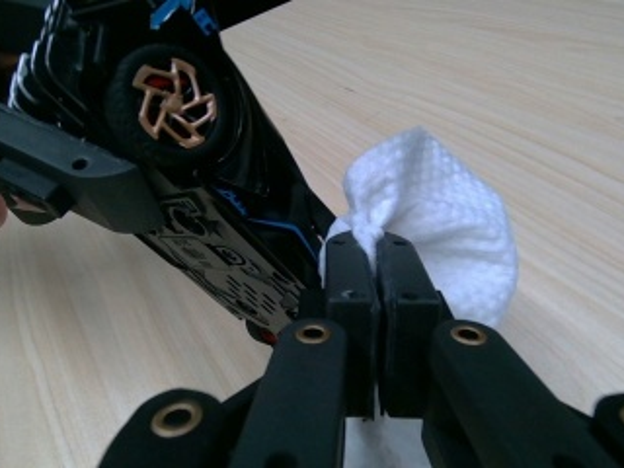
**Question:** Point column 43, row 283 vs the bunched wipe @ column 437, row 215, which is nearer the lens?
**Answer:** bunched wipe @ column 437, row 215

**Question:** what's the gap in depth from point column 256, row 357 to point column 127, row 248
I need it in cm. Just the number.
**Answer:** 6

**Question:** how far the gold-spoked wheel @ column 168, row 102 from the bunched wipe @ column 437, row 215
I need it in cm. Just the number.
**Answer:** 7

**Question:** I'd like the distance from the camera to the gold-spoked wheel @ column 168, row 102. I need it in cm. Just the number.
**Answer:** 9

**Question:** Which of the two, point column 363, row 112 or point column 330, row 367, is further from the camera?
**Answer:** point column 363, row 112

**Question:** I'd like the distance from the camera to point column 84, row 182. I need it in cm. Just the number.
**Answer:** 9

